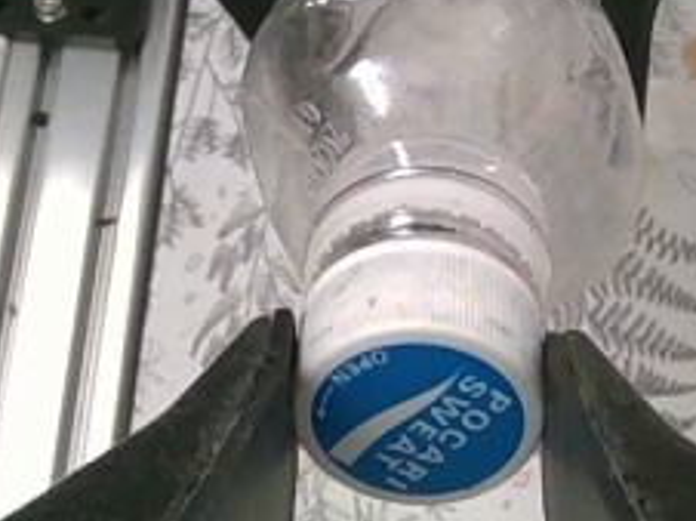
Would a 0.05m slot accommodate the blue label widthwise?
yes
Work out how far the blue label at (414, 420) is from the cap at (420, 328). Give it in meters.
About 0.012m, straight-line.
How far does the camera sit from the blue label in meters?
Approximately 0.139m.
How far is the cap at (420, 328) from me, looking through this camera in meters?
I'd say 0.134m.
